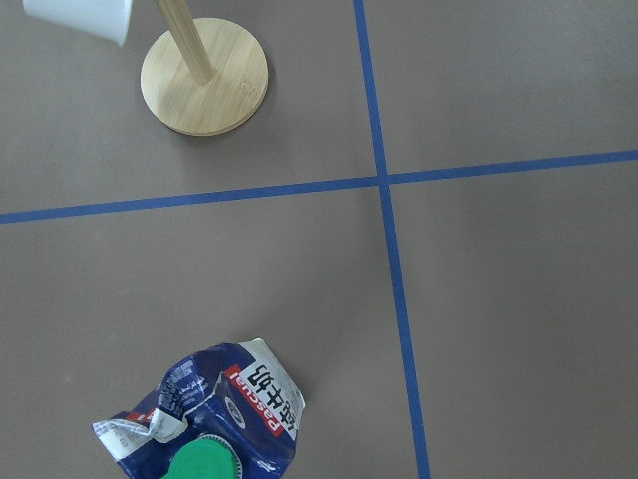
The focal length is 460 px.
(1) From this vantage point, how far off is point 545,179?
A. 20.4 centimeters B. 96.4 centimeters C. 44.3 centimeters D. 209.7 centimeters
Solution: C
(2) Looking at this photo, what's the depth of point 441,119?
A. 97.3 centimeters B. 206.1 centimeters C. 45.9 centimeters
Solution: C
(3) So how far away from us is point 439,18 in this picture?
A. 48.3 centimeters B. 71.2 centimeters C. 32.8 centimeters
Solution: A
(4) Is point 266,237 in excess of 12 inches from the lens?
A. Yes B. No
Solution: A
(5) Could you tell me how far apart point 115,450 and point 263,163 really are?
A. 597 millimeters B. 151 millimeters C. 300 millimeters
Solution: C
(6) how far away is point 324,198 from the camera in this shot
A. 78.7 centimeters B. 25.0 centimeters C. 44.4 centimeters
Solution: C
